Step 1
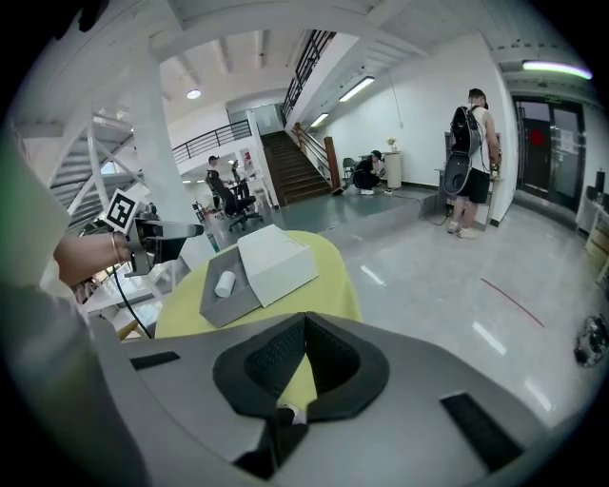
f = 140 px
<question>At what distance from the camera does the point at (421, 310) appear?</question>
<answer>80.3 cm</answer>
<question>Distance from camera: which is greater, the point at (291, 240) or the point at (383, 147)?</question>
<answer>the point at (383, 147)</answer>
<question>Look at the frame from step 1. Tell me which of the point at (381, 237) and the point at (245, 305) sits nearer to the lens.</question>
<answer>the point at (245, 305)</answer>
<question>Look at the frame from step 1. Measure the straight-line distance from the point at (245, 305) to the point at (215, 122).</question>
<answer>823.3 cm</answer>
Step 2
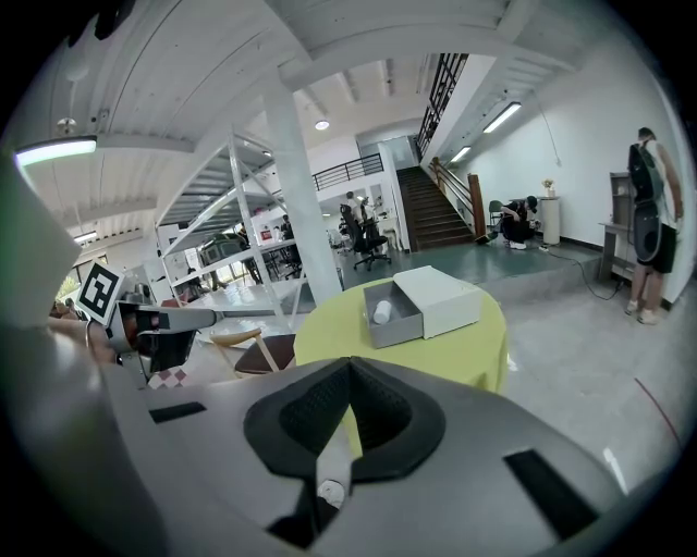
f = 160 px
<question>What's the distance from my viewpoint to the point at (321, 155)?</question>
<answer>656.3 cm</answer>
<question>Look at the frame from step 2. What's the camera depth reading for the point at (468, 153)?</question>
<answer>364.7 cm</answer>
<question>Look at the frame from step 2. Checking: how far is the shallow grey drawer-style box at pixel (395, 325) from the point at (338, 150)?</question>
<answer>844.1 cm</answer>
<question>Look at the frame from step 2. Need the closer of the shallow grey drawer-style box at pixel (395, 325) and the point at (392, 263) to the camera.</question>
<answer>the shallow grey drawer-style box at pixel (395, 325)</answer>
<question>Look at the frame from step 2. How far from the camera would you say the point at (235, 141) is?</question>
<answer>85.2 cm</answer>
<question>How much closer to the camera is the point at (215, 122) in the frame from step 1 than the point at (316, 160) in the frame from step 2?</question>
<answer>193.4 cm</answer>
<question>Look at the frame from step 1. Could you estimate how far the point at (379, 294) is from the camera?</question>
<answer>104.5 cm</answer>
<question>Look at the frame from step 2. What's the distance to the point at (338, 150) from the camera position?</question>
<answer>639.6 cm</answer>
